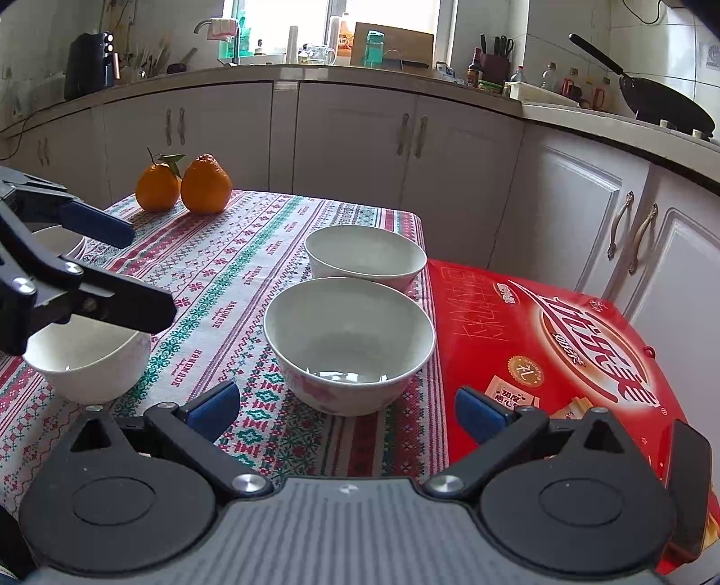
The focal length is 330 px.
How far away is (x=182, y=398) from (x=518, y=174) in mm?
1150

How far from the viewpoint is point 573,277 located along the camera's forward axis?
64.3 centimetres

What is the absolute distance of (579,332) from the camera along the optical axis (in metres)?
0.335

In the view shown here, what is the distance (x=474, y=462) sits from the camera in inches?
2.49

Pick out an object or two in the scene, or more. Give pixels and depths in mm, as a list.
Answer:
- leaf (172, 159): 439 mm

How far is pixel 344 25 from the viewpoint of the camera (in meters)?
1.097

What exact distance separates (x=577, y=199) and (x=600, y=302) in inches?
14.36

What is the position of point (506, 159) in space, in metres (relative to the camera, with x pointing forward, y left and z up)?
(0.967, -0.536, 0.509)

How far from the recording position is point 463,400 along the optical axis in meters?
0.123

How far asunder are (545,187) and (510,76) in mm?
710

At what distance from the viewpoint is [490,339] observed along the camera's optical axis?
31.2 cm

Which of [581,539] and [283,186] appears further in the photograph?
[283,186]

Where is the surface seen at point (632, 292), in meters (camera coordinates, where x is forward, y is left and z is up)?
(0.457, -0.529, 0.031)

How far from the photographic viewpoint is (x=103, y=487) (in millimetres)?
42

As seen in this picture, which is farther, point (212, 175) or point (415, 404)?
point (212, 175)

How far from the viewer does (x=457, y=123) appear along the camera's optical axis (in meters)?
0.923

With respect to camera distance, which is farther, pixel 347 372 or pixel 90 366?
pixel 347 372

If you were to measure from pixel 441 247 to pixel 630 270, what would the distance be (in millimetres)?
766
